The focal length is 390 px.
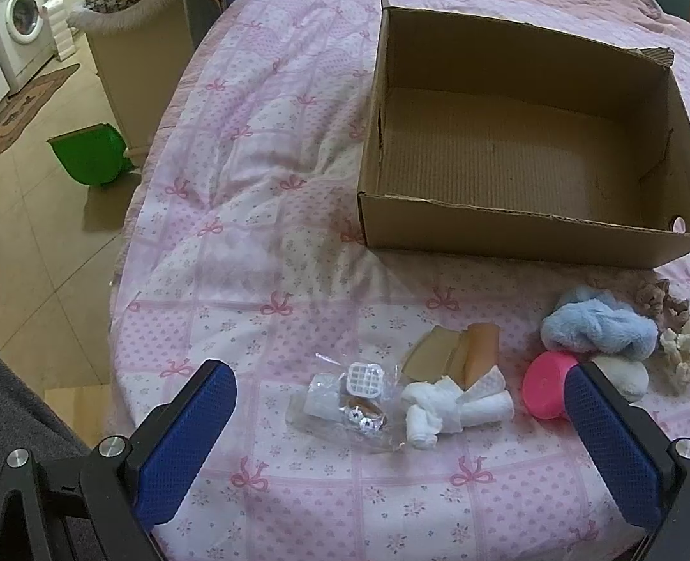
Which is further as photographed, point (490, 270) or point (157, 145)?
point (157, 145)

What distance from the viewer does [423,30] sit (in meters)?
0.288

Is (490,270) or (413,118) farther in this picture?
(413,118)

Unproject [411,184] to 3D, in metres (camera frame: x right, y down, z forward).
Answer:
(0.058, -0.085, 0.339)

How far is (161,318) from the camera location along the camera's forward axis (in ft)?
0.940

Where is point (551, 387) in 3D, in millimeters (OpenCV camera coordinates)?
(125, 69, 212)

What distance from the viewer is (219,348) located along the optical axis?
0.269 m

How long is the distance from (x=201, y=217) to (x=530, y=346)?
30.9 centimetres

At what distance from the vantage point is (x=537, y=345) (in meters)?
0.262

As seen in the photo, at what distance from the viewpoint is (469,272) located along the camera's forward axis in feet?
0.979

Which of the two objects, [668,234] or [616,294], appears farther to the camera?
[616,294]

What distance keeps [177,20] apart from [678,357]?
908 millimetres

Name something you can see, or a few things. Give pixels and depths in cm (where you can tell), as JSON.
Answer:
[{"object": "knotted white cloth roll", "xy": [456, 411], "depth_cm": 21.8}, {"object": "crinkled clear plastic packet", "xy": [341, 404]}, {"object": "pink bow-print quilt", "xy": [290, 222], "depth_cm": 32.2}]

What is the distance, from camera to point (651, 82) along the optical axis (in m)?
0.262

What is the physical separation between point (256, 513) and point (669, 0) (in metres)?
1.769

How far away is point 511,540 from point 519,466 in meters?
0.049

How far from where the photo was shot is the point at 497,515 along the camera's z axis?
0.183m

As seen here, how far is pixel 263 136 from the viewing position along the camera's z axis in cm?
38.2
